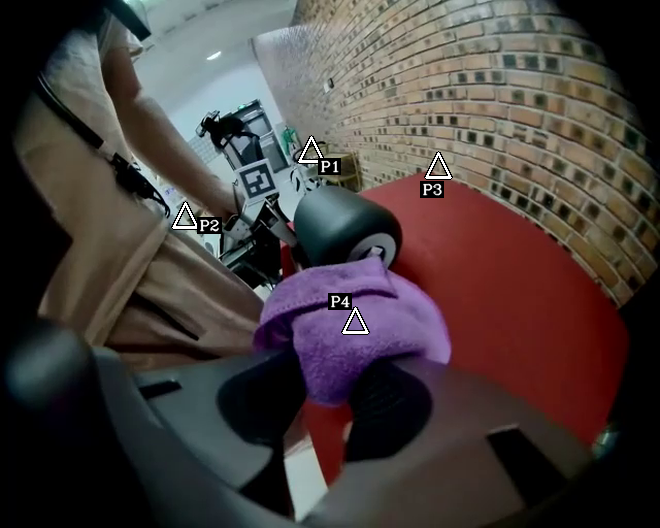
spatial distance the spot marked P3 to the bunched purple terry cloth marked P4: 0.961 m
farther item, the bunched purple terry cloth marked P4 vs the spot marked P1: The spot marked P1
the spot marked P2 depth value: 1.380 m
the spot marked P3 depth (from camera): 0.636 m
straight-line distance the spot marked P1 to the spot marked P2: 1.903 m
